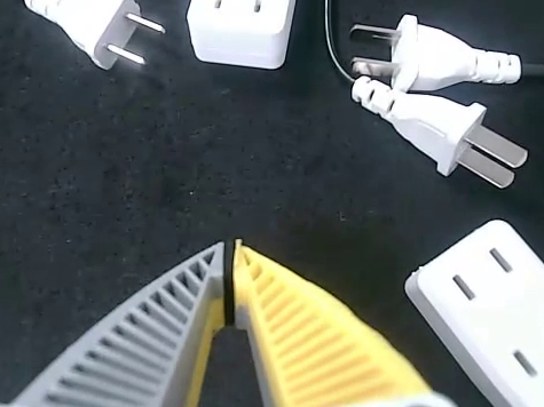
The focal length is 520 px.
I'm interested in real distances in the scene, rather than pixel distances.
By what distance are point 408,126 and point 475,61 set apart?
0.103ft

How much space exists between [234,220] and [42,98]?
0.077 metres

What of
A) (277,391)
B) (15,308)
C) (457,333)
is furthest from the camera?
(15,308)

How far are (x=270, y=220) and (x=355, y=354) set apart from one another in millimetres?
70

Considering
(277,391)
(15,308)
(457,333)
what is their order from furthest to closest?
1. (15,308)
2. (457,333)
3. (277,391)

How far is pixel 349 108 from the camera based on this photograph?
166 mm

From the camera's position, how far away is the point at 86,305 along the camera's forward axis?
0.508 ft

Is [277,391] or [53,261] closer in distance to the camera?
[277,391]

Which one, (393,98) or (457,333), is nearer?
(457,333)

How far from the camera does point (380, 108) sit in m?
0.158

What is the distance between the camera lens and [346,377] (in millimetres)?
89

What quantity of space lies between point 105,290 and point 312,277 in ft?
0.201

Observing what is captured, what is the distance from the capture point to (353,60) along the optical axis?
16.9 cm

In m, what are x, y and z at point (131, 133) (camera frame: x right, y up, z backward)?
(-0.046, 0.023, -0.167)

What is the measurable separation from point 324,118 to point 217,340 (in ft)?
0.247

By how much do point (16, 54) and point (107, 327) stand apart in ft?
0.400

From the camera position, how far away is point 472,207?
0.518 ft

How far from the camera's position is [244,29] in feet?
0.494

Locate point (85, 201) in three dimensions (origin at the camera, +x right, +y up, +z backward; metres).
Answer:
(-0.058, 0.001, -0.162)

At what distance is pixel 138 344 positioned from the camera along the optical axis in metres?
0.094

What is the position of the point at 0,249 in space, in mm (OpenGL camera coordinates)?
(-83, -14, -160)

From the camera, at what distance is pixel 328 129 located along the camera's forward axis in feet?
0.541
